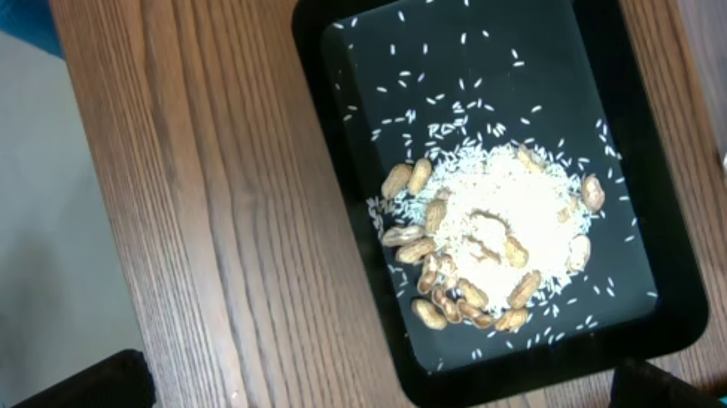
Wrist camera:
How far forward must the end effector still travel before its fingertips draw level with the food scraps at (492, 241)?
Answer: about 7.8 in
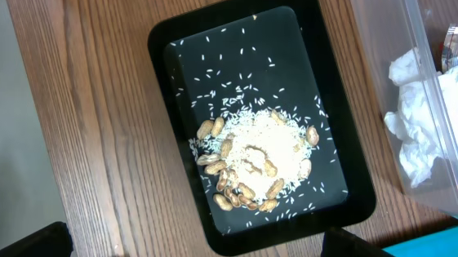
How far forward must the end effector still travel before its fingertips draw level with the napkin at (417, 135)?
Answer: about 7.0 in
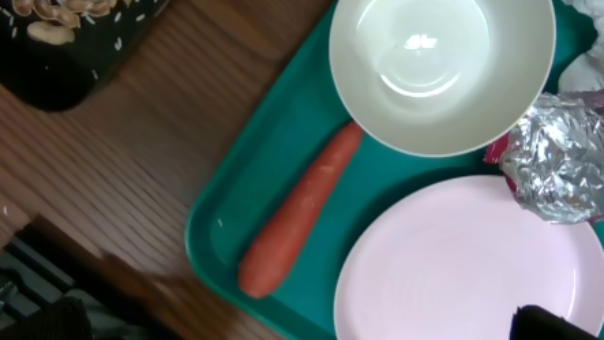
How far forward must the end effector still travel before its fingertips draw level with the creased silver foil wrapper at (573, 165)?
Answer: about 6.1 in
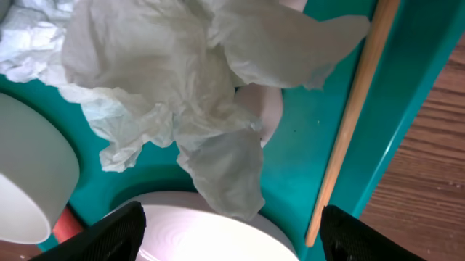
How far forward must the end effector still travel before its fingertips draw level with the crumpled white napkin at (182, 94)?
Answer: about 0.6 in
